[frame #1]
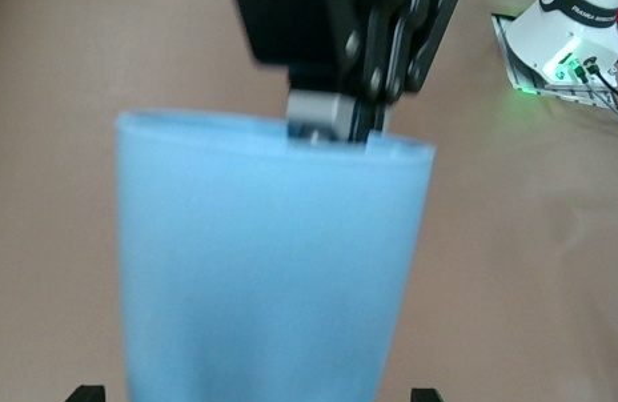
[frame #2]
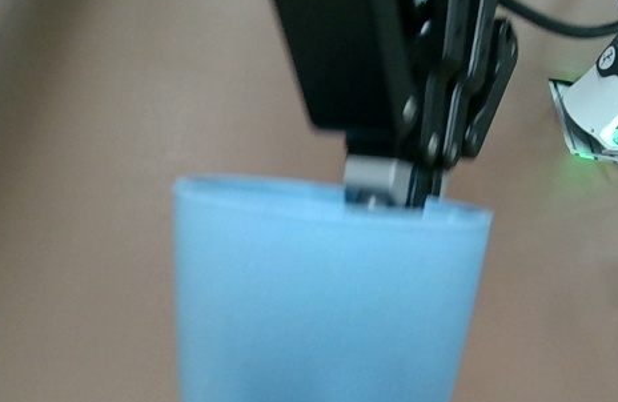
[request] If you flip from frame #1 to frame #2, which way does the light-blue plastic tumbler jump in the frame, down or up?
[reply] Down.
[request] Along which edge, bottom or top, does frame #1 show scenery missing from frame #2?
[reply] Bottom.
